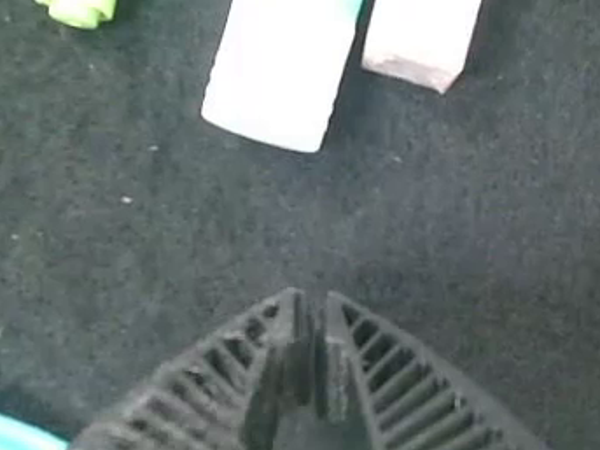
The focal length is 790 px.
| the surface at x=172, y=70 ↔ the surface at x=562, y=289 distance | 7.9 cm. |
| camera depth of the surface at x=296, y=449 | 14.0 cm. |
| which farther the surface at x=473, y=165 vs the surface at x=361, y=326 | The surface at x=473, y=165. |
